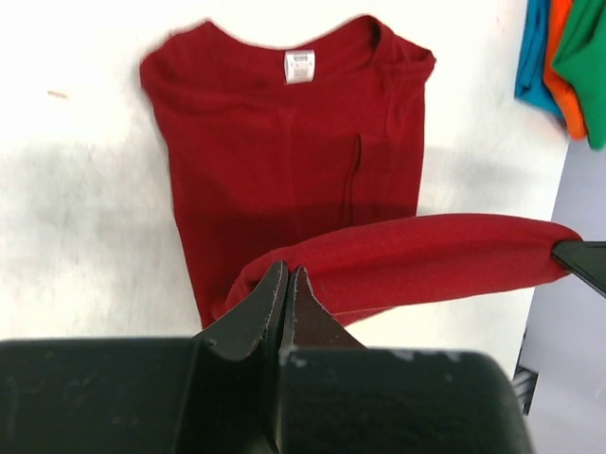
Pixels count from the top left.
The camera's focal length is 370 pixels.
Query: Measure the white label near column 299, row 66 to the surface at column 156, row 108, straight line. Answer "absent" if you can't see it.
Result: 11.9 centimetres
